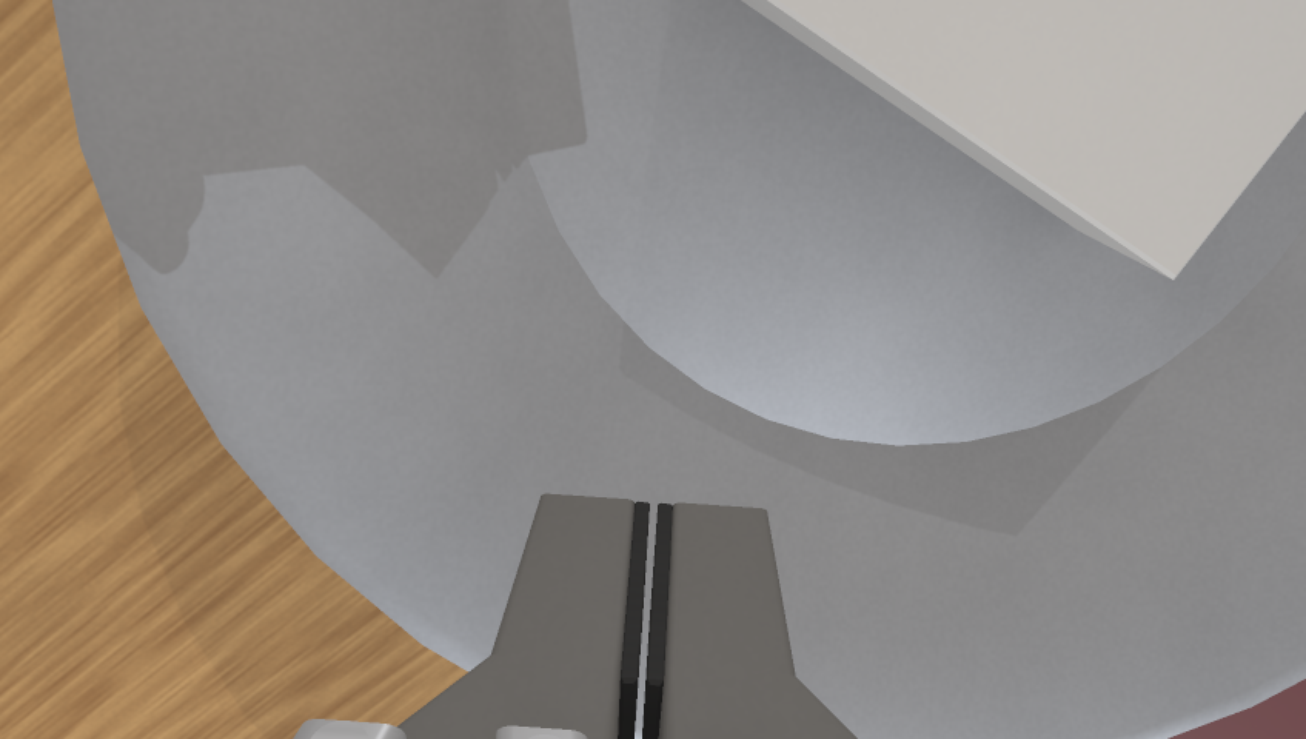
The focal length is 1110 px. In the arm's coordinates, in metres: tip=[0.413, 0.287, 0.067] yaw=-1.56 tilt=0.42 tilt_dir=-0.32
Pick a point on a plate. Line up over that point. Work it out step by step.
Plate: at (713, 341)
Where the gripper would land: (625, 452)
Gap right in the image ≈ 0.010 m
Gap up in the image ≈ 0.013 m
Image right, in the arm's axes = (cos(yaw), sin(yaw)) = (cos(-1.56), sin(-1.56)) = (0.011, -1.000)
Image up, in the arm's axes = (-sin(yaw), cos(yaw)) = (1.000, 0.011)
Move = gap right · image right + gap up · image up = 0.010 · (0.011, -1.000) + 0.013 · (1.000, 0.011) = (0.013, -0.010) m
Goal = tip + move = (0.413, 0.287) + (0.013, -0.010) = (0.426, 0.277) m
Length of the move = √(0.013² + (-0.010)²) = 0.016 m
Lined up already (within 0.02 m)? 0.016 < 0.02, so yes
